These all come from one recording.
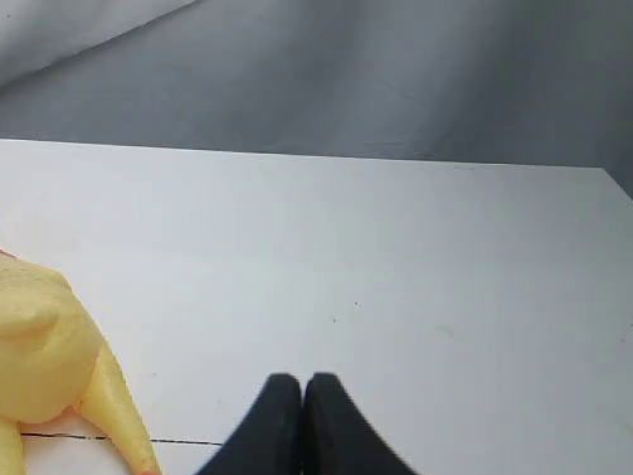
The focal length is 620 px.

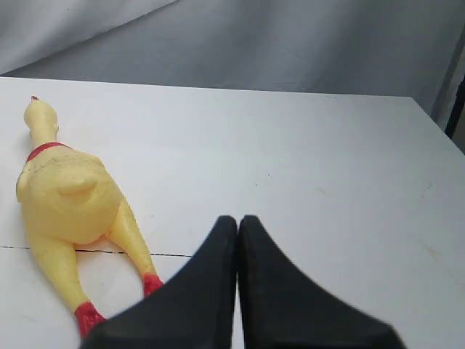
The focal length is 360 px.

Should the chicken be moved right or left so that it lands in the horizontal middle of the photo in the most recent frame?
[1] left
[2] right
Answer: [2]
